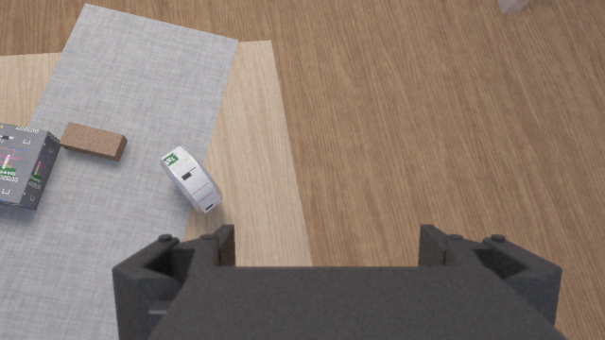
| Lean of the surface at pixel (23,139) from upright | 90° |
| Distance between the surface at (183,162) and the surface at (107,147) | 13.1 cm |
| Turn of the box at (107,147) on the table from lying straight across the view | 12° |
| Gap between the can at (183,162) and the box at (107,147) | 6.6 cm |
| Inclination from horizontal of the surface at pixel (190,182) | 20° |
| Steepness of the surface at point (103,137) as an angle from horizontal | 0° |
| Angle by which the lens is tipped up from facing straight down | 20° |
